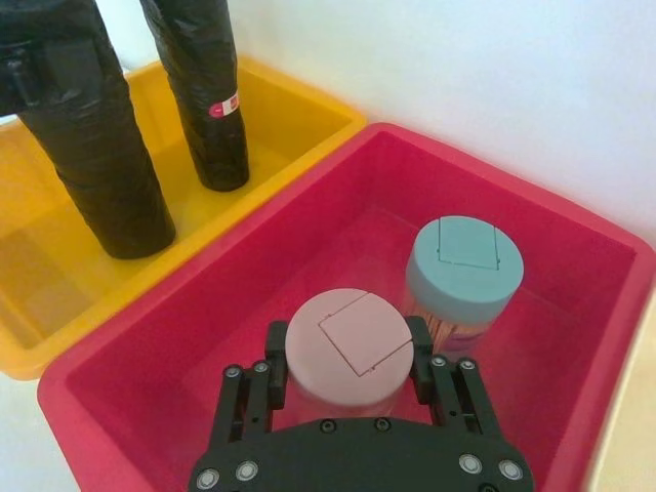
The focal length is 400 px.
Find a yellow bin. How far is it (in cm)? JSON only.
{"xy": [63, 286], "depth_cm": 26.0}
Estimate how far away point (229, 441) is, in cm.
11.2
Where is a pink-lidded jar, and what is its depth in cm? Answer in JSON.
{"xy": [350, 351], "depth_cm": 15.1}
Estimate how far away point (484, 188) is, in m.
0.240
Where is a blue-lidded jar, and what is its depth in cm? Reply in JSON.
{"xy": [465, 267], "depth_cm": 17.7}
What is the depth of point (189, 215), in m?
0.304
